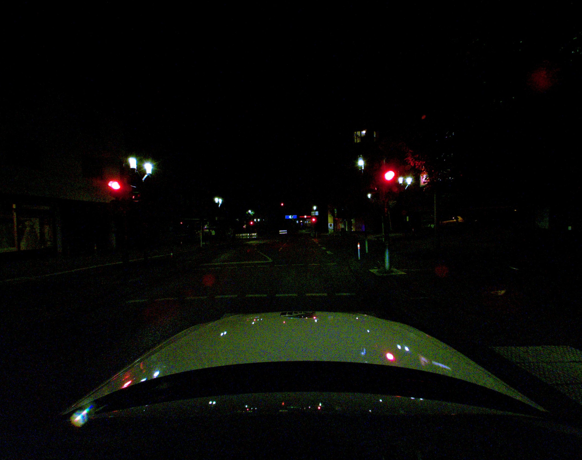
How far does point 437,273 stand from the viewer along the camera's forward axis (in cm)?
636

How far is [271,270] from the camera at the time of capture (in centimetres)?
790

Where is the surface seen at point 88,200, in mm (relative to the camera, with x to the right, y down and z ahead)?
(-13631, -1850, 14395)

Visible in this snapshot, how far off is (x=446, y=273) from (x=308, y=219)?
5728 cm

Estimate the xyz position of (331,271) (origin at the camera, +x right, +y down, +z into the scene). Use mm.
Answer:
(1251, 1472, 7576)

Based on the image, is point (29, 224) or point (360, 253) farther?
point (29, 224)

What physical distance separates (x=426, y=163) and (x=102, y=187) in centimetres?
1953

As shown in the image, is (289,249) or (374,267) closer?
(374,267)

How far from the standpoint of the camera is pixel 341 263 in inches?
361

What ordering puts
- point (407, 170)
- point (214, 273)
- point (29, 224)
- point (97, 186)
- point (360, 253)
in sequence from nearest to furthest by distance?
1. point (407, 170)
2. point (214, 273)
3. point (360, 253)
4. point (29, 224)
5. point (97, 186)

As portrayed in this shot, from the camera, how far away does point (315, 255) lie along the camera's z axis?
1194cm

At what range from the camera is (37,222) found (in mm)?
13114

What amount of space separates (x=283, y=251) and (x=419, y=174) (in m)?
10.4

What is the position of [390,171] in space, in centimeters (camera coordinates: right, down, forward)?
(289, -171, 662)

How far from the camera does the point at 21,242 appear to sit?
37.6ft

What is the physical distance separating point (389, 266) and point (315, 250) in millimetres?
7895

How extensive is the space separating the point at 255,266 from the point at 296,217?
176 feet

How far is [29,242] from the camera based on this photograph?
1243 centimetres

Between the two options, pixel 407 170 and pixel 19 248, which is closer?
pixel 407 170

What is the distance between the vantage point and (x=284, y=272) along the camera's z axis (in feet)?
24.7

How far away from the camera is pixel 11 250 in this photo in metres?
11.8

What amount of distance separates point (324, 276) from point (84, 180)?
55.6ft

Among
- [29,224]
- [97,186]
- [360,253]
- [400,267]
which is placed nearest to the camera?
[400,267]
